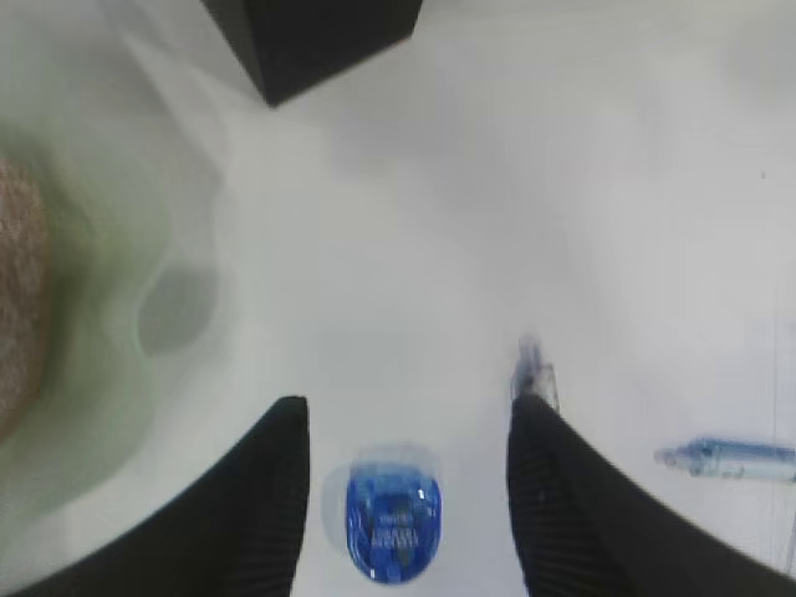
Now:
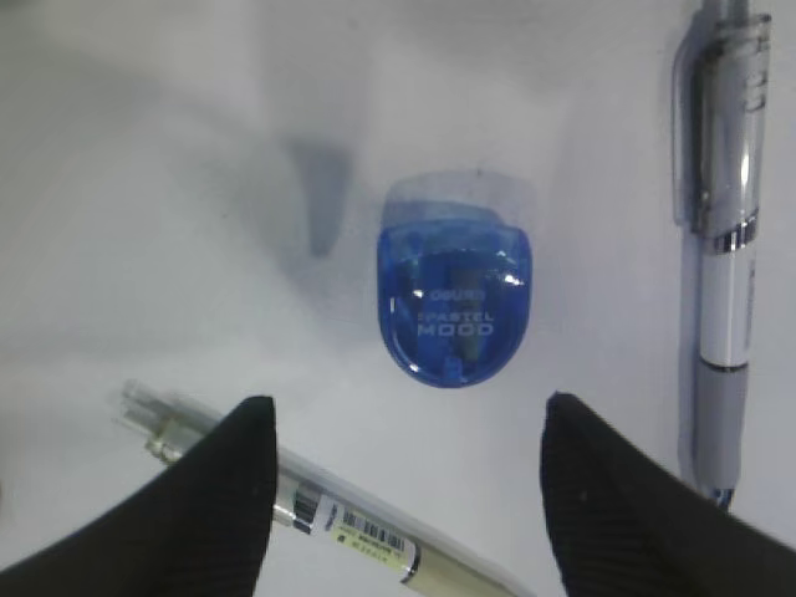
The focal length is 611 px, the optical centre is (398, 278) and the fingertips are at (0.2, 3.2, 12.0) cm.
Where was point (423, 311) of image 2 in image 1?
[375, 529]
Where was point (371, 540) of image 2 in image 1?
out of view
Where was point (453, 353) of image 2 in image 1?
[394, 559]
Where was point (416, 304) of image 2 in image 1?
[370, 525]
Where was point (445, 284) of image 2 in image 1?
[389, 511]
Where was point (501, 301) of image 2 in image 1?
[423, 524]
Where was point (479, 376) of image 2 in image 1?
[411, 577]
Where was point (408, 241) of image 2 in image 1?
[366, 485]
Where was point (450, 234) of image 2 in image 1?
[391, 481]
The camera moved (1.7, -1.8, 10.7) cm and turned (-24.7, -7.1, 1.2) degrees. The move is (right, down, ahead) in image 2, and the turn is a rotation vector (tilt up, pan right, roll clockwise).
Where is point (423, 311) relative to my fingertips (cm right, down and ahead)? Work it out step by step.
Same point in image 1: (375, 529)
Lens distortion: small
With the camera's turn undone = (375, 529) rotated by (24.7, 7.1, -1.2) degrees = (453, 252)
Shift in y = 252 − 311 = -59 px
Pixels from centre = 252 − 278 = -26 px
Depth = (focal length × move down − pixels from centre × move ahead) ÷ shift = (611 × (-1.8) − (-26) × 10.7) ÷ (-59) = (-1099.8 − (-278.2)) ÷ (-59) = -821.6 ÷ (-59) = 13.9 cm
Right of the camera = (x − centre x) × depth ÷ focal length = (423 − 398) × 13.9 ÷ 611 = 0.6 cm
Down from the camera = (y − centre y) × depth ÷ focal length = (311 − 278) × 13.9 ÷ 611 = 0.8 cm
Offset = (right, down, depth) − fingertips = (0.6, 0.8, 13.9) − (0.2, 3.2, 12.0) = (0.4, -2.4, 1.9) cm
If I closed now, would that point be between the fingertips? no
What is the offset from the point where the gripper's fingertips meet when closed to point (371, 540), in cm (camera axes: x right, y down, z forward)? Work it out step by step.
Same point in image 1: out of view, so can't triangulate
Depth by eye ≈ 17.4 cm
Right of the camera = (x − centre x) × depth ÷ focal length = (371 − 398) × 17.4 ÷ 611 = -0.8 cm
Down from the camera = (y − centre y) × depth ÷ focal length = (540 − 278) × 17.4 ÷ 611 = 7.5 cm
Offset = (right, down, depth) − fingertips = (-0.8, 7.5, 17.4) − (0.2, 3.2, 12.0) = (-1.0, 4.3, 5.4) cm
If I closed now, would that point be between the fingertips? no
